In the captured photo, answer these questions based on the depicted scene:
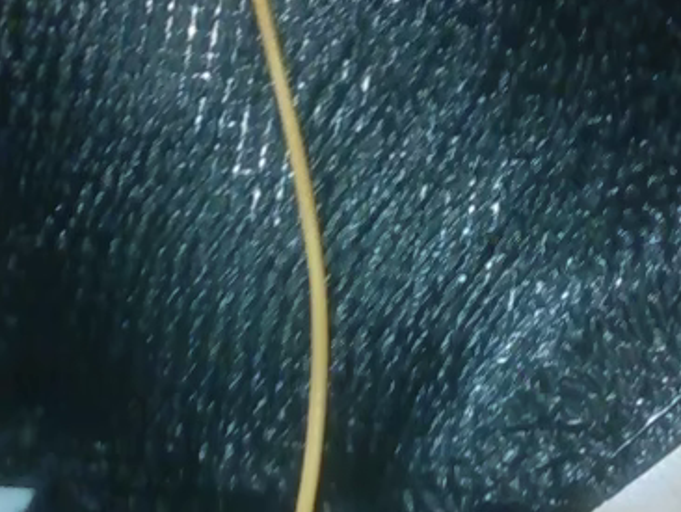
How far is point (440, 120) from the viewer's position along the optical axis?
42.4 centimetres

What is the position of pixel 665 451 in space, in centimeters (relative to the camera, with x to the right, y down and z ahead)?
(11.4, 6.9, 39.7)

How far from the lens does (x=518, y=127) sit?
0.420 metres

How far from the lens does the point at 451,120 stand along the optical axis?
42.3 centimetres

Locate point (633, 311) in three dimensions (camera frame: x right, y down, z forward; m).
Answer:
(0.105, 0.020, 0.404)

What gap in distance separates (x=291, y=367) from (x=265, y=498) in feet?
0.155

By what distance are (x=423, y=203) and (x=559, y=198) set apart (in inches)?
1.97

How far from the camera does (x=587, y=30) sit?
423 millimetres

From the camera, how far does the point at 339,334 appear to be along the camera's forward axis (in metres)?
0.415

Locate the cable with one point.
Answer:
[309,222]

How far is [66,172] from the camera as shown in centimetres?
43.9

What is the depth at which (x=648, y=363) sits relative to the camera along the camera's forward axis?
40.1cm

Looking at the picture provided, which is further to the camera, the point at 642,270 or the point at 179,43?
the point at 179,43

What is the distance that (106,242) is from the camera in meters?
0.433

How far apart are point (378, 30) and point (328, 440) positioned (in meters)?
0.155

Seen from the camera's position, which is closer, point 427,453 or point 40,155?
point 427,453

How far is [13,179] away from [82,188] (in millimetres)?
27
